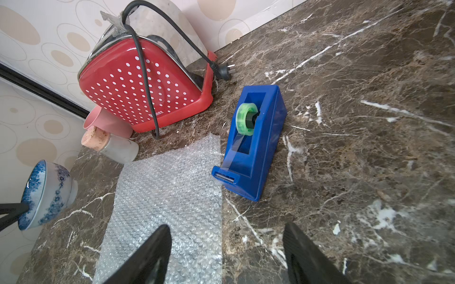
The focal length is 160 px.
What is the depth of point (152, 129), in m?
0.444
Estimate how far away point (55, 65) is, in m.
0.575
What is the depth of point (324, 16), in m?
0.331
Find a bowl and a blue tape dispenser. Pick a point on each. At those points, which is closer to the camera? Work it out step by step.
Bowl: at (51, 187), depth ≈ 27.3 cm
Blue tape dispenser: at (261, 113), depth ≈ 21.8 cm
Compare the depths: 21.8 < 27.3
Closer: blue tape dispenser
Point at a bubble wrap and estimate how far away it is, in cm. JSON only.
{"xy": [168, 190], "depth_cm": 33.3}
